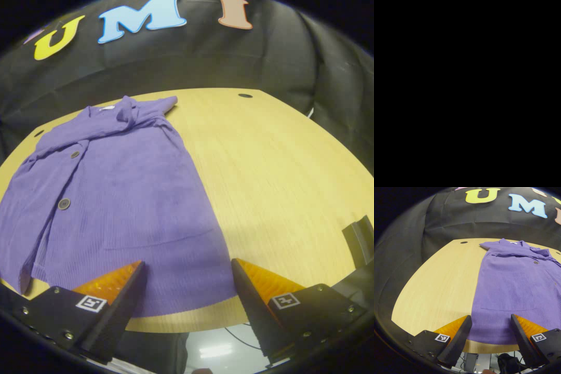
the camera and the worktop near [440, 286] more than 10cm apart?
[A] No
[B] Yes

B

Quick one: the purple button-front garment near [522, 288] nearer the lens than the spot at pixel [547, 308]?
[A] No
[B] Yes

A

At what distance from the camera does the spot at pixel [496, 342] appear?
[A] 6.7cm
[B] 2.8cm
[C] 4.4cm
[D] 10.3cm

D

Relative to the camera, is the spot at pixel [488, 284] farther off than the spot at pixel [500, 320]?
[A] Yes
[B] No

A

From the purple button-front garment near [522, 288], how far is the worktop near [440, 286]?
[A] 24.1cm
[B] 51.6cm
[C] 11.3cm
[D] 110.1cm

A

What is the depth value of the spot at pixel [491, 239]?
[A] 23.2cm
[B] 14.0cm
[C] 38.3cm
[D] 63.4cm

D

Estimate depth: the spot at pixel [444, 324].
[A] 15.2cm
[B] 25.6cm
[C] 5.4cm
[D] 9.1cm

A

